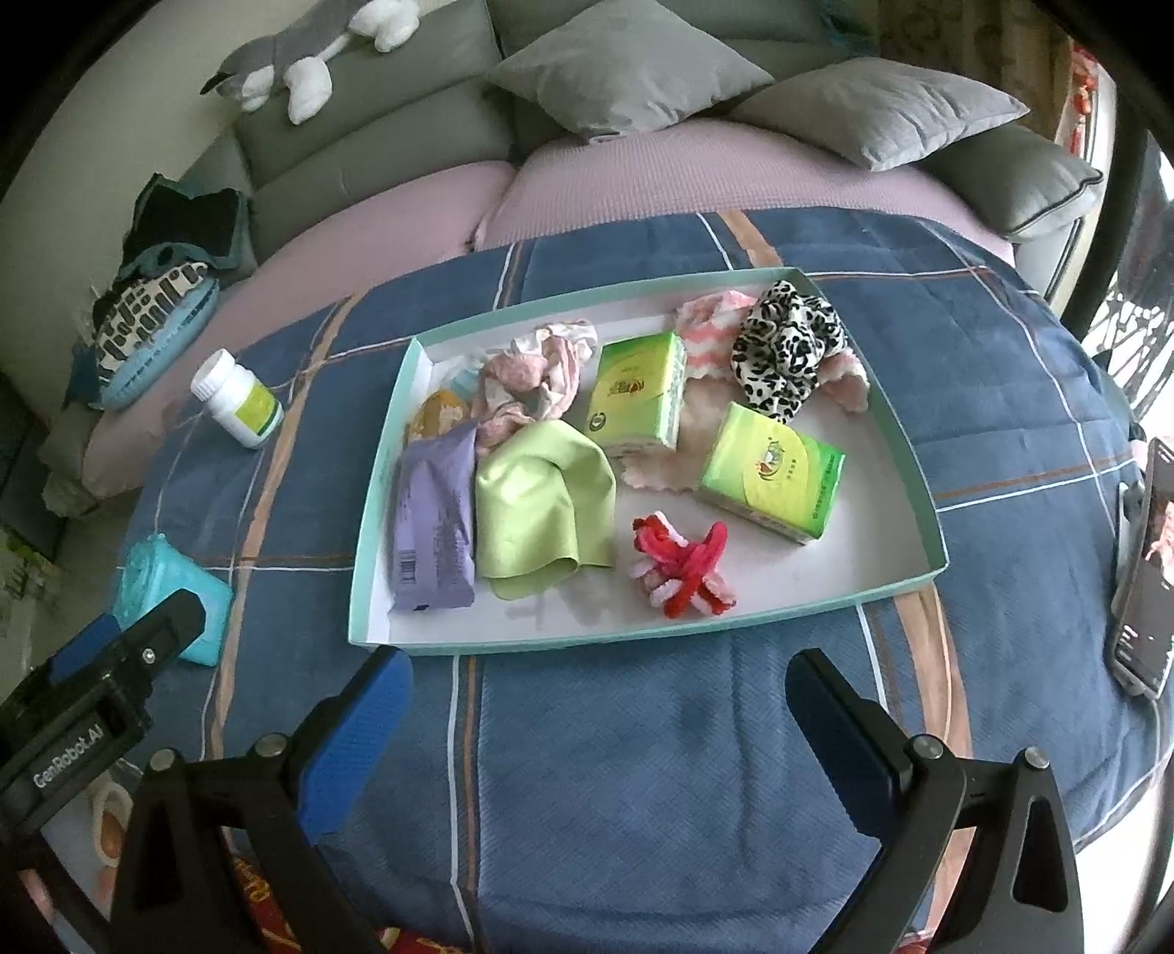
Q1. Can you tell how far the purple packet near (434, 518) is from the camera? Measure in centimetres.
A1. 23 centimetres

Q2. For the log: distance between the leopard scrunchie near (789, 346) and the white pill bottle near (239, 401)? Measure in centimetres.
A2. 44 centimetres

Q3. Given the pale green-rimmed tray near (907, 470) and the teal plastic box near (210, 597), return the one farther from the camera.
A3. the teal plastic box

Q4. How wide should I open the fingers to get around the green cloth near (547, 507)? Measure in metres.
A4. 0.07 metres

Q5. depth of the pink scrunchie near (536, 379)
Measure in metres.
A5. 0.22 metres

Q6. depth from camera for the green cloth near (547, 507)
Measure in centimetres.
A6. 23 centimetres

